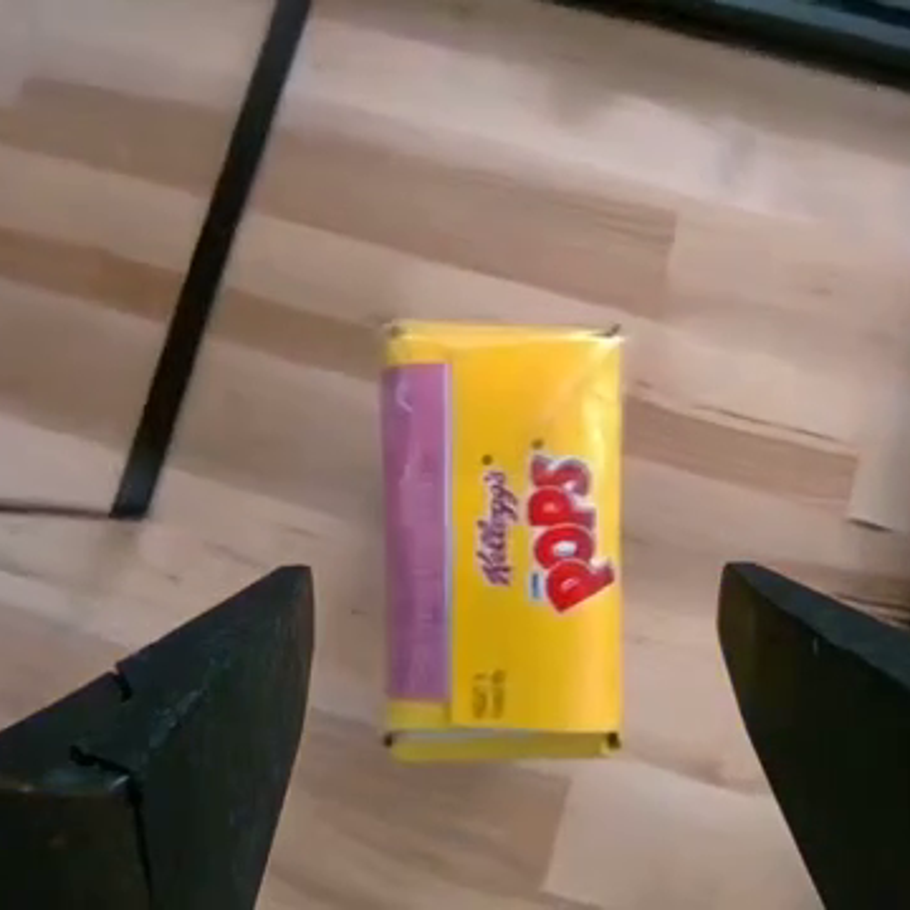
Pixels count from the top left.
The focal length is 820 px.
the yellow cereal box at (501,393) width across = 1.4 inches
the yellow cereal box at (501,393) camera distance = 5.1 inches
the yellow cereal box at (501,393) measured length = 2.6 inches
